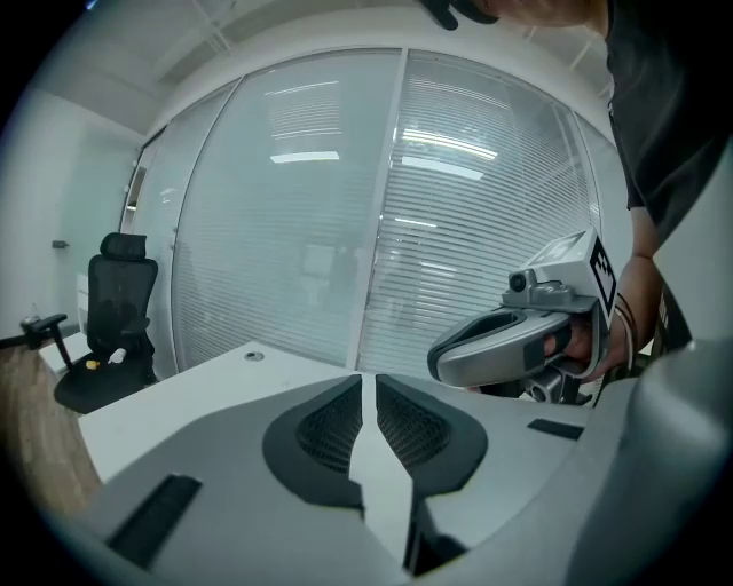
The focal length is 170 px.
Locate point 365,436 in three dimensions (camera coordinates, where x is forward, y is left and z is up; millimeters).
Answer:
(293, 5, -294)

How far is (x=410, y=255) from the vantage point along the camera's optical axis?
0.524 meters

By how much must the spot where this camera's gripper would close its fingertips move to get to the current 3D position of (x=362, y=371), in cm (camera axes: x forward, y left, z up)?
(45.0, 2.7, -21.6)

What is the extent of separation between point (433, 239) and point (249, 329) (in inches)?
29.79

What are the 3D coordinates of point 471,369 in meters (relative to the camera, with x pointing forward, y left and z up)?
(0.088, -0.060, -0.045)

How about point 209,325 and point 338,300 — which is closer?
point 338,300

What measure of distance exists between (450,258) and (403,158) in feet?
1.242

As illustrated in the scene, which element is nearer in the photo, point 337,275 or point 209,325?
point 337,275

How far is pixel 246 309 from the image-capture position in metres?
0.603

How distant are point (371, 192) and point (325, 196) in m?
0.157

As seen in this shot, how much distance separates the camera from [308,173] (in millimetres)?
538

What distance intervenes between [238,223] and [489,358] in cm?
84.3

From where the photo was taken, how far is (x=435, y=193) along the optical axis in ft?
1.642

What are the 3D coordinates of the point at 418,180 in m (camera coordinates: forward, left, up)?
(0.502, -0.167, 0.373)

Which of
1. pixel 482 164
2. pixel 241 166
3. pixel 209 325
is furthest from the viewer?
pixel 209 325

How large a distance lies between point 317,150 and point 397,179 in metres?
0.328

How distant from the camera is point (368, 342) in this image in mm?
559

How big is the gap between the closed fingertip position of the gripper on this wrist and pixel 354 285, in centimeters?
44.5

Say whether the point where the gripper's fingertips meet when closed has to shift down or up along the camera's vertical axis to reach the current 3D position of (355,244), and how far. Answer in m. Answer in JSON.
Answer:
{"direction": "up", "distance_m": 0.207}

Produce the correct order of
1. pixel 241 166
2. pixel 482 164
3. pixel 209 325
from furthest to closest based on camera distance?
pixel 209 325, pixel 241 166, pixel 482 164

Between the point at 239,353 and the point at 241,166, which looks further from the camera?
the point at 241,166

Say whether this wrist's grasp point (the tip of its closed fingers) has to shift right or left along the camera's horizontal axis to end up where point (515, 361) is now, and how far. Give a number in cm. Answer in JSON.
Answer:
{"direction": "right", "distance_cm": 7.9}

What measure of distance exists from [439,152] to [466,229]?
0.297 m

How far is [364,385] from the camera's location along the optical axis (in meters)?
0.478

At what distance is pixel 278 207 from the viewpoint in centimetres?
55.9

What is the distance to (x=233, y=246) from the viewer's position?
59.3 cm

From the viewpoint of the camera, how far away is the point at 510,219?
1.561ft
